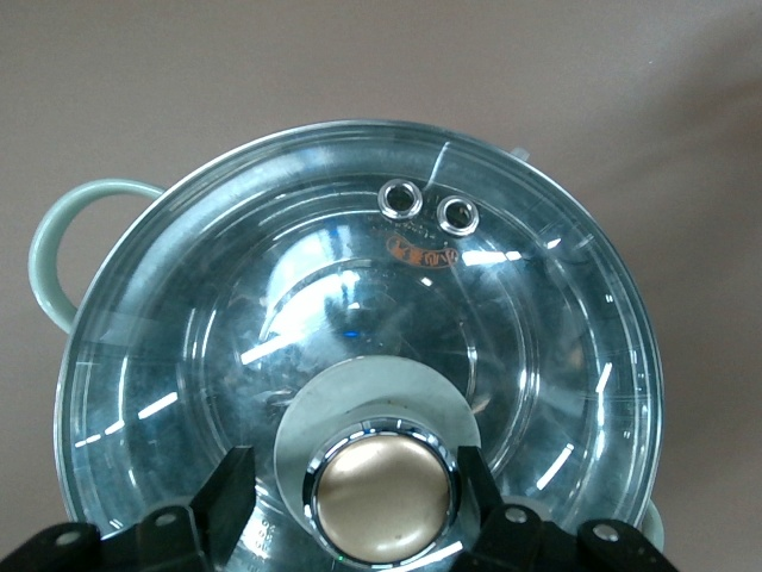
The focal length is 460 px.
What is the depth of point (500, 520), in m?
0.108
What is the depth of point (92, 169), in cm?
29.9
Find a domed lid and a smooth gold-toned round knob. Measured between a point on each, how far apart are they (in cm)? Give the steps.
Domed lid: at (357, 286), depth ≈ 19.4 cm
Smooth gold-toned round knob: at (381, 501), depth ≈ 12.8 cm
Gap in the image plane ≈ 6.1 cm
Depth gap = 19.4 − 12.8 = 6.6 cm
Total distance = √(gap in the image plane² + depth gap²) = √(6.1² + 6.6²) = 9.0 cm
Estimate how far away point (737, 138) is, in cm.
33.1
